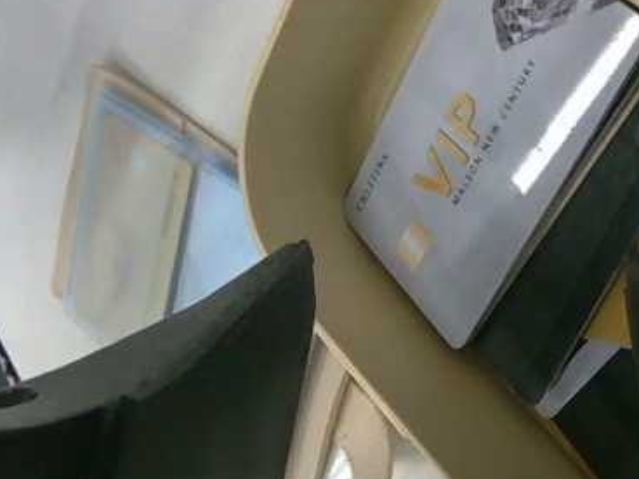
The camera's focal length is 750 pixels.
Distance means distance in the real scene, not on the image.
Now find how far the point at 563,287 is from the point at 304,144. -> 7.7 cm.
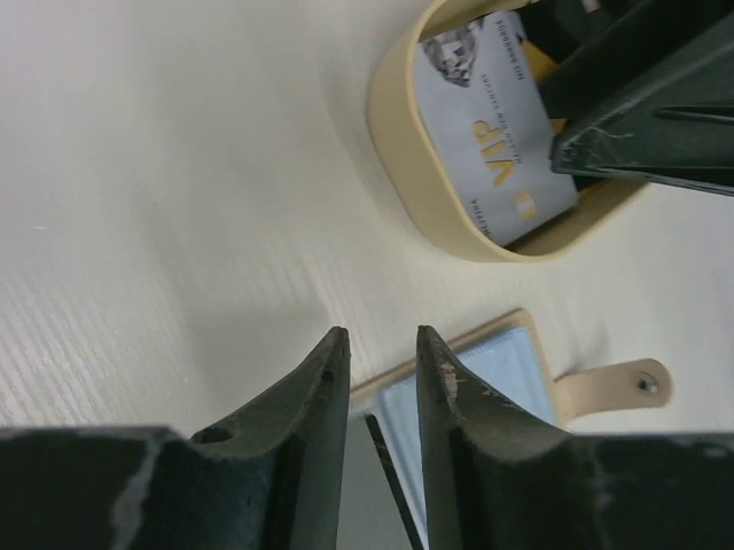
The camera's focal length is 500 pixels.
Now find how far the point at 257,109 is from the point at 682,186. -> 15.3 cm.
